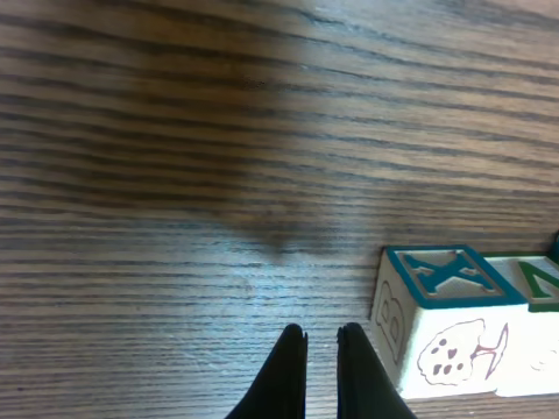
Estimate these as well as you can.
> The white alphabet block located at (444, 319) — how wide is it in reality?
41 millimetres.
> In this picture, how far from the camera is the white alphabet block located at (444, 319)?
91 millimetres.
